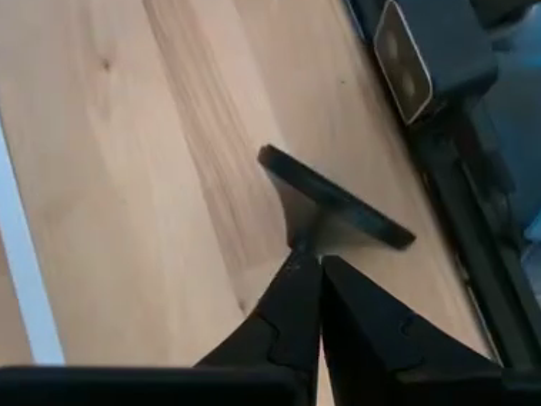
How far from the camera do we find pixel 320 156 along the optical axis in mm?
224

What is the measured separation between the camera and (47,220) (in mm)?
242

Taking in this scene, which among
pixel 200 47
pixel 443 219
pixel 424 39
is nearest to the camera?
pixel 424 39

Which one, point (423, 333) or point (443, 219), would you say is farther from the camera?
point (443, 219)

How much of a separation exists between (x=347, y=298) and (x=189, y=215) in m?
0.159

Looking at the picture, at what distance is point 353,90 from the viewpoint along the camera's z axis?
227 millimetres

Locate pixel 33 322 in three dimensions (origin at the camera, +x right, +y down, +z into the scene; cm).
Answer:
(-12.0, 6.0, 23.5)

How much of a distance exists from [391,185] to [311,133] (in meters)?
0.046

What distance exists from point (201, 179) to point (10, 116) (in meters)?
0.118

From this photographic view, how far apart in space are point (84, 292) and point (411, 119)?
177mm

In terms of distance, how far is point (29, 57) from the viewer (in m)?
0.258

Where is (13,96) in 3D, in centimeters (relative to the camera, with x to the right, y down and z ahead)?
(-14.4, -5.9, 25.7)

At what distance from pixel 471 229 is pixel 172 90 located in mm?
162

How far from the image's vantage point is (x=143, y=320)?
0.226 meters

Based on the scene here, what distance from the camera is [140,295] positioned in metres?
0.228

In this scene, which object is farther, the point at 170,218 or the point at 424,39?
the point at 170,218

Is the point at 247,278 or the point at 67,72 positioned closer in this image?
the point at 247,278

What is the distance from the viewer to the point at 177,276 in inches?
8.93

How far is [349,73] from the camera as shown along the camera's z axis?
8.98 inches

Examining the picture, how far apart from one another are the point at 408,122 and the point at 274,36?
0.279 ft

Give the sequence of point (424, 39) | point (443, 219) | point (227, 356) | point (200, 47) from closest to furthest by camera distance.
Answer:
1. point (227, 356)
2. point (424, 39)
3. point (443, 219)
4. point (200, 47)

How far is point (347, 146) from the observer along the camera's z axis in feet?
0.731

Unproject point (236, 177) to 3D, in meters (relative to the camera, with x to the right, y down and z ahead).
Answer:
(-0.017, -0.012, 0.229)
